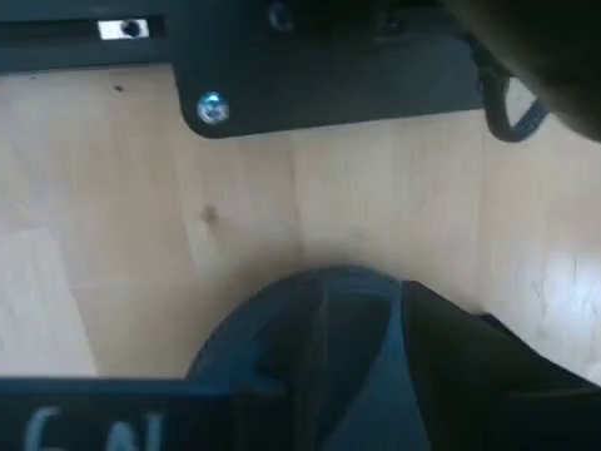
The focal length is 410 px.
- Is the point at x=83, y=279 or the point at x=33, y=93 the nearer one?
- The point at x=33, y=93
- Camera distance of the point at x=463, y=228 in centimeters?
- 20.4 centimeters
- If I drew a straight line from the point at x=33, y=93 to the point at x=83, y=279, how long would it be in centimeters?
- 7.1 centimeters
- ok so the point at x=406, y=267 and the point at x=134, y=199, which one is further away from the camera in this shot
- The point at x=406, y=267
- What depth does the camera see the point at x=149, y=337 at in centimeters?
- 18.0 centimeters
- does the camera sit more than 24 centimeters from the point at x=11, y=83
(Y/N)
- N
